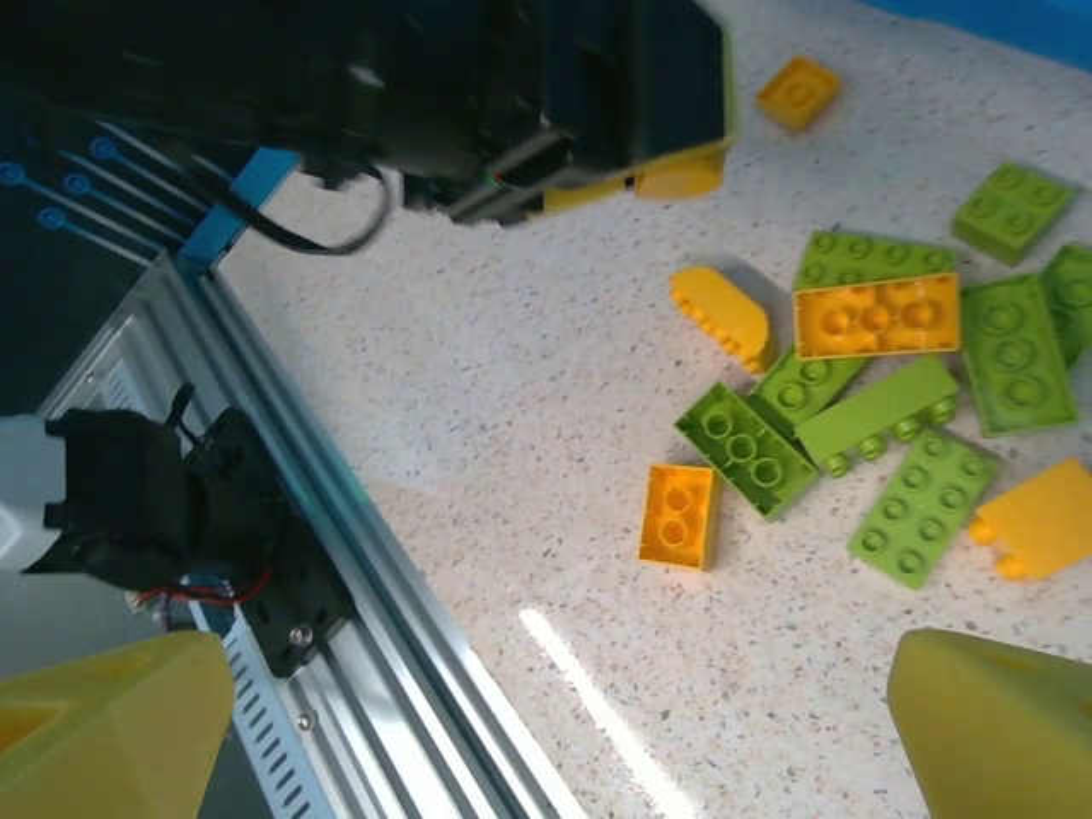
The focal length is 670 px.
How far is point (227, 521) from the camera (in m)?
0.405
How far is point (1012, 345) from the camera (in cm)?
27.1
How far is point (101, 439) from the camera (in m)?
0.339
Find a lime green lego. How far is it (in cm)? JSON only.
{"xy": [927, 502], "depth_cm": 28.1}
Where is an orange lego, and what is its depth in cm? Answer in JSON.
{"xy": [896, 316], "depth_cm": 28.2}
